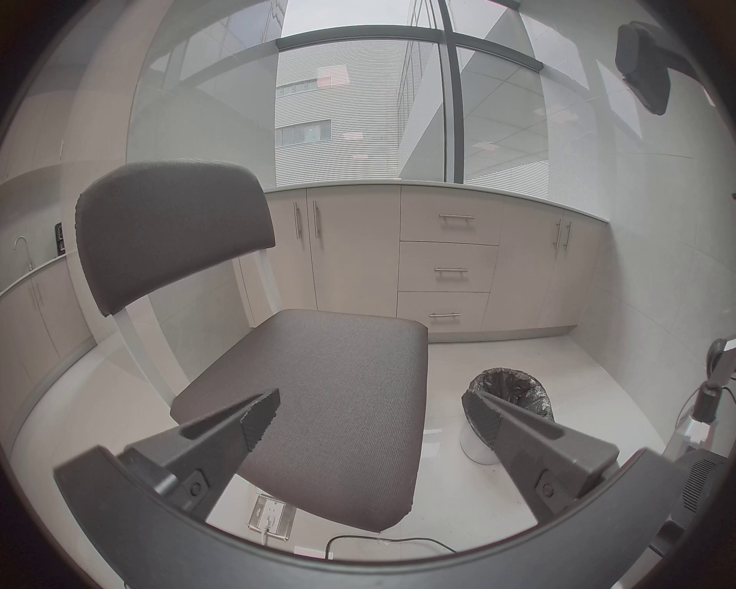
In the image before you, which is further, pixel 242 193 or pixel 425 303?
pixel 425 303

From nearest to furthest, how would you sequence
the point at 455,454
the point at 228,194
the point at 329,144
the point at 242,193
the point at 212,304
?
the point at 228,194, the point at 242,193, the point at 455,454, the point at 212,304, the point at 329,144

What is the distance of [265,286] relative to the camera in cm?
47.5

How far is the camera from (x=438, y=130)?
1.011m

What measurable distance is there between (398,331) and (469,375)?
2.170 ft

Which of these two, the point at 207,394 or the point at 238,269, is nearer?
the point at 207,394

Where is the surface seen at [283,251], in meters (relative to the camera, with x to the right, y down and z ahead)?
(-0.367, -0.189, 0.812)

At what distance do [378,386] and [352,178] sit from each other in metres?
1.270

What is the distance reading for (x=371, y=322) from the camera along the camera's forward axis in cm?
42.7

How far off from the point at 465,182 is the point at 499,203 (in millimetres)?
504

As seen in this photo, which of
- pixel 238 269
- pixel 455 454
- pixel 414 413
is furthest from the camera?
pixel 238 269

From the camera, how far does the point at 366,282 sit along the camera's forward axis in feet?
2.837

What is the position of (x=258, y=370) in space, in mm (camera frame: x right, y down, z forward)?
(-179, 123, 286)

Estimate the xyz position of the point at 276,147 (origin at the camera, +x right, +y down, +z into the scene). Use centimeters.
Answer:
(-62.3, -100.0, 108.4)

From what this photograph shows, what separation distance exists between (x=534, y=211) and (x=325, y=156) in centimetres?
122.2

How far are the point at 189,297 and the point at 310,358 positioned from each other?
25.50 inches

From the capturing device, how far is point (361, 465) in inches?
6.29

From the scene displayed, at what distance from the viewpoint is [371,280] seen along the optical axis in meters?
0.859

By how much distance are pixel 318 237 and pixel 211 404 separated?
699mm

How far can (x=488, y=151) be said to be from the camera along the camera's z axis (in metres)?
0.972

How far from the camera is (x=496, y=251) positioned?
77.5cm

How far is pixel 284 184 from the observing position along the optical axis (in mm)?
1177

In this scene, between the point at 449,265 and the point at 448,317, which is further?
the point at 448,317
